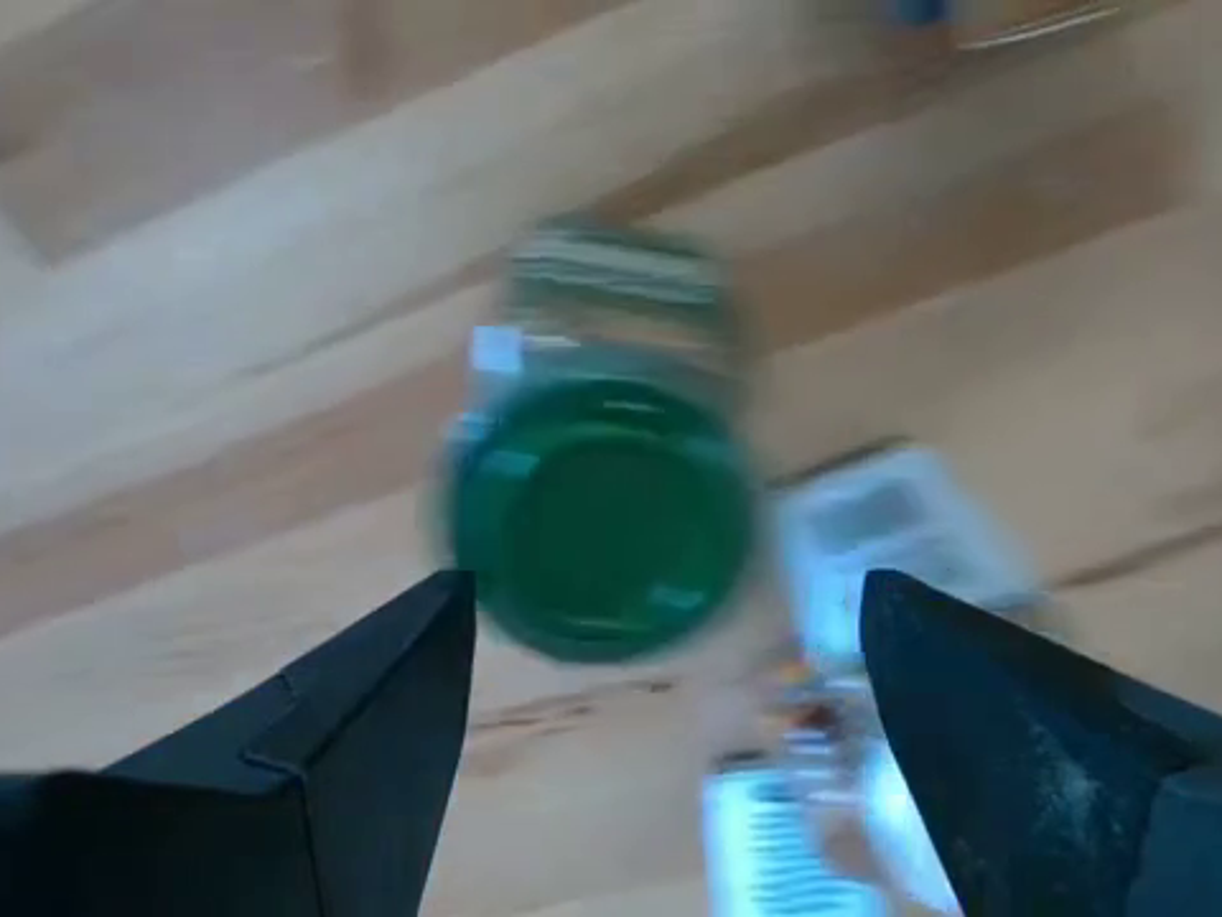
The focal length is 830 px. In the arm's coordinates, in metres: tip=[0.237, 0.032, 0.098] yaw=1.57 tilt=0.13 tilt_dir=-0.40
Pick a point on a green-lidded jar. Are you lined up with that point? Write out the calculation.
Green-lidded jar: at (599, 520)
Going straight down, the gripper lands at: (674, 579)
Error right in the image ≈ -0.010 m
Error up in the image ≈ 0.008 m
Image right, in the arm's axes = (cos(yaw), sin(yaw)) = (cos(1.57), sin(1.57)) = (0.001, 1.000)
Image up, in the arm's axes = (-sin(yaw), cos(yaw)) = (-1.000, 0.001)
Move = error right × image right + error up × image up = -0.010 × (0.001, 1.000) + 0.008 × (-1.000, 0.001) = (-0.008, -0.010) m
New position = tip + move = (0.237, 0.032) + (-0.008, -0.010) = (0.229, 0.022) m
Length of the move = √((-0.008)² + (-0.010)²) = 0.013 m
Lined up (within 0.02 m)? 0.013 < 0.02, so yes
